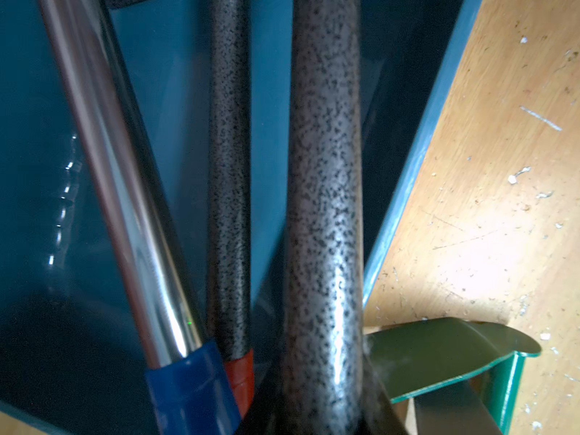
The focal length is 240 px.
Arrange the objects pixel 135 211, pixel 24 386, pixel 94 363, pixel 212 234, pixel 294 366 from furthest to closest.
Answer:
pixel 94 363 → pixel 24 386 → pixel 212 234 → pixel 135 211 → pixel 294 366

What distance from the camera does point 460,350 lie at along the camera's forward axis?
0.150 metres

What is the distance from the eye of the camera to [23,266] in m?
0.200

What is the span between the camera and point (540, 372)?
0.565 feet

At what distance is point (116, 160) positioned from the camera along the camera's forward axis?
0.100m

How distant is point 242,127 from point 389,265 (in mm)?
138

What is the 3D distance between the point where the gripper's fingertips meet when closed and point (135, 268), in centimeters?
7.5

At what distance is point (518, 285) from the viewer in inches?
6.61

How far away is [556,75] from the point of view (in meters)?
0.149

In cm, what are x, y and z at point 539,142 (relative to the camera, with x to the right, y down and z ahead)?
(17.6, -4.9, 15.5)

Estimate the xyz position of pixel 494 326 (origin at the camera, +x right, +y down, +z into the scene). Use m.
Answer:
(0.152, 0.076, 0.167)

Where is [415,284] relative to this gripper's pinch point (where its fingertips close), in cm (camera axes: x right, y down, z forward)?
(8.8, -0.2, 8.5)

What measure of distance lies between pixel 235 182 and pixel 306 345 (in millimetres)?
92

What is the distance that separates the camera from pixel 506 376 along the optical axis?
15.7 centimetres

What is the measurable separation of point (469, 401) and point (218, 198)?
0.567 ft

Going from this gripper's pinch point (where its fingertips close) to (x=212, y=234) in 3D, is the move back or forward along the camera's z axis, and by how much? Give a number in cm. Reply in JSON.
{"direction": "forward", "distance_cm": 4.0}

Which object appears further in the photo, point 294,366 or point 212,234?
point 212,234

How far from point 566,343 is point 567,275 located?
51mm

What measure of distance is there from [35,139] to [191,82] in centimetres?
10.8

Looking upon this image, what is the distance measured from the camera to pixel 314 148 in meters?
0.069

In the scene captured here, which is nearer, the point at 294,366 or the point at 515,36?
the point at 294,366

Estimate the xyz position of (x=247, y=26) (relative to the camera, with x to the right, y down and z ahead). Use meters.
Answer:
(-0.023, -0.101, 0.141)

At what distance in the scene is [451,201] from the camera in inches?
6.66

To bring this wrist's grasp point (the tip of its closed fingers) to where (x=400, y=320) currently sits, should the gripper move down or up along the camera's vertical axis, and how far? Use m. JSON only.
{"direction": "down", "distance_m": 0.026}

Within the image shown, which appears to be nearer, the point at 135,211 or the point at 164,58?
the point at 135,211

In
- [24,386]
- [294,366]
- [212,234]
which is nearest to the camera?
[294,366]

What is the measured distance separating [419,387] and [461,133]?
0.517ft
